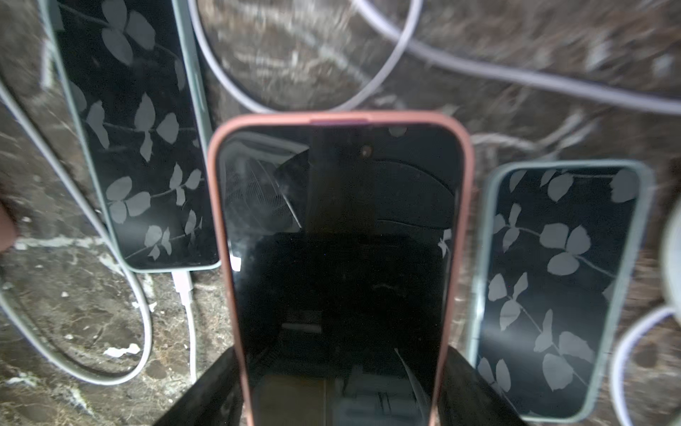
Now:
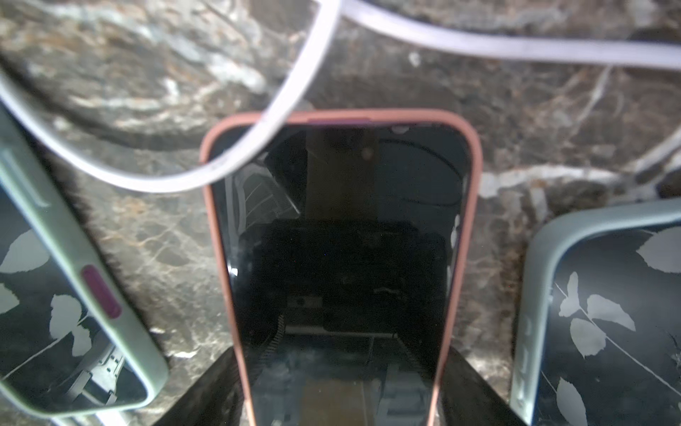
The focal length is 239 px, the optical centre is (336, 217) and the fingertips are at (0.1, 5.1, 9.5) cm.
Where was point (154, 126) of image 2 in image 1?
[278, 77]
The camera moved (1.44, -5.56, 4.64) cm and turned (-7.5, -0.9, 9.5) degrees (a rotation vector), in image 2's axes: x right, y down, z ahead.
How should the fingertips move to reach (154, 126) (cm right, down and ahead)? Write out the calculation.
In image 1: (278, 77)
Lens distortion: small
Without the rotation = (278, 77) rotated by (7.5, 0.9, -9.5) degrees = (250, 45)
Parallax in x = 250 - 154 = 96 px
Pixels from centre = 250 - 336 = -86 px
Depth = (focal length · move right - pixels from centre · move ahead) / parallax = (239 · 1.44 - (-86) · 4.64) / 96 = (344.16 - (-399.04)) / 96 = 743.2 / 96 = 7.7 cm
Right of the camera ≈ -5.9 cm
Down from the camera ≈ -2.7 cm
From the fingertips = (right, down, depth) - fingertips = (-5.9, -2.7, 7.7) - (0.1, 5.1, 9.5) = (-6.0, -7.8, -1.8) cm
Between the fingers? no
